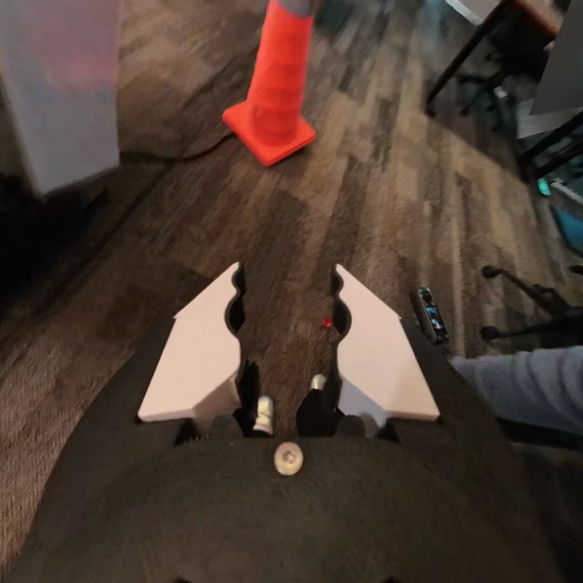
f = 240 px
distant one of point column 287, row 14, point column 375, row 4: point column 375, row 4
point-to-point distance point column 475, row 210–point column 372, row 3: 8.1 ft
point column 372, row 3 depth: 7.8 ft
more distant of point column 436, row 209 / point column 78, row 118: point column 436, row 209
